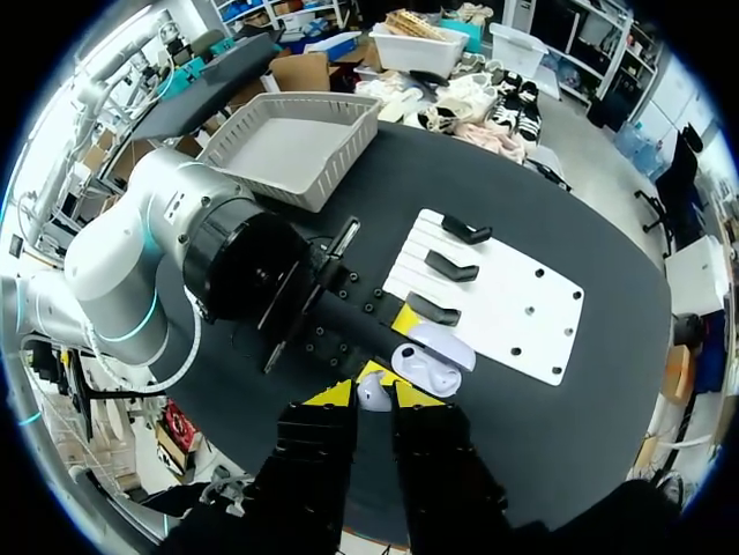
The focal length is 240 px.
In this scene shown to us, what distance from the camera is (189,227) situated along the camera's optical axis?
0.467ft

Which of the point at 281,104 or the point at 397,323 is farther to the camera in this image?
the point at 281,104

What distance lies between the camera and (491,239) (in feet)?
1.053

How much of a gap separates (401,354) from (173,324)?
0.466 metres

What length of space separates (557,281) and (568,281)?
1.01 inches

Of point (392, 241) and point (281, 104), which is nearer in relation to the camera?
point (392, 241)

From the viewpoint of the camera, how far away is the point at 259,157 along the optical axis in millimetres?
432

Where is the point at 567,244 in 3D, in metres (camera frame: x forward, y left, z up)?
(0.312, -0.327, 0.078)

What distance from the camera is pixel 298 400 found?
309 millimetres

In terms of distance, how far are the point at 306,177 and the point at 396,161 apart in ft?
0.537

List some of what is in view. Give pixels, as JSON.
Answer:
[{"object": "small white earbud", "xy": [372, 392]}]

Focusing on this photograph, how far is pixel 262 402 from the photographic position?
311 millimetres

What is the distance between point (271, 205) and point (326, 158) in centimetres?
15.3

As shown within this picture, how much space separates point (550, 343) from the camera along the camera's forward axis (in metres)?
0.276

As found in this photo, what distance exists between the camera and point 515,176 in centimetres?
35.3

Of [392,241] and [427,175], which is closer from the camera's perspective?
[392,241]

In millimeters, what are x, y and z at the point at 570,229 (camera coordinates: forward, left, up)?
(318, -347, 108)

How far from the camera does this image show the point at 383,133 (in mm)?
406
